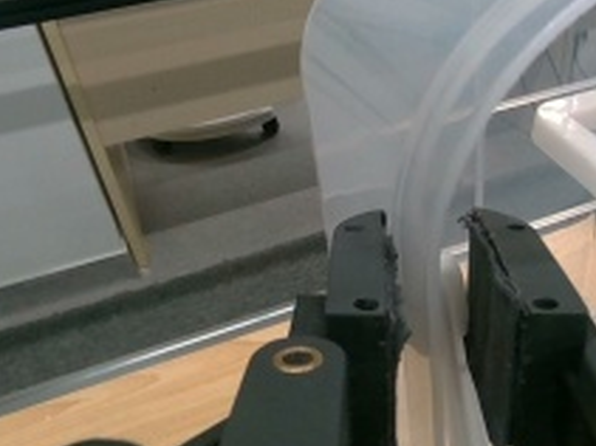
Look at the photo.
How far is the surface at (x=170, y=365) from where the picture was taken in m?
0.42 m
Please tell me the depth of the surface at (x=134, y=272) as seen from the camera. I need it in m.
1.47 m
Please tell me the depth of the surface at (x=258, y=125) as seen from the camera. I need it in m.
1.94 m
Who is nearer to the camera, the surface at (x=29, y=182) or the surface at (x=159, y=221)?
the surface at (x=29, y=182)
Of the surface at (x=122, y=165) and the surface at (x=286, y=402), which has the smaller depth?
the surface at (x=286, y=402)
